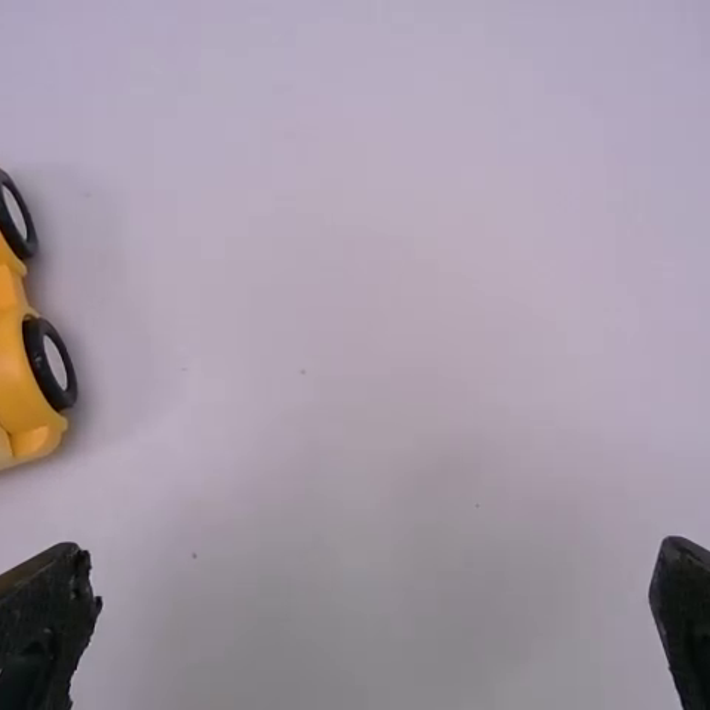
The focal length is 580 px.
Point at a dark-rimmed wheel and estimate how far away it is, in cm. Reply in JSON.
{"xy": [52, 369], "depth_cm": 14.9}
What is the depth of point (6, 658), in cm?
7.4
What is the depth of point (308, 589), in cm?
16.8
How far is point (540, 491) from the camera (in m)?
0.19
